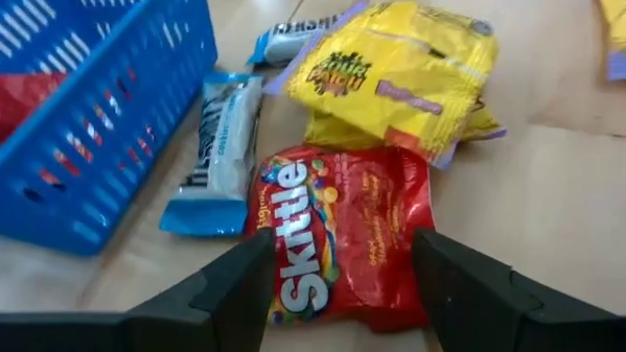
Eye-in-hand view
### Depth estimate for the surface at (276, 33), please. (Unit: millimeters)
184

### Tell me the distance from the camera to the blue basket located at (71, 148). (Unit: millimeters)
109

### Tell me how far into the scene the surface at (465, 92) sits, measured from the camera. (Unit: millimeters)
125

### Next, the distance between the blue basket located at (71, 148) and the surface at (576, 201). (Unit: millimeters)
169

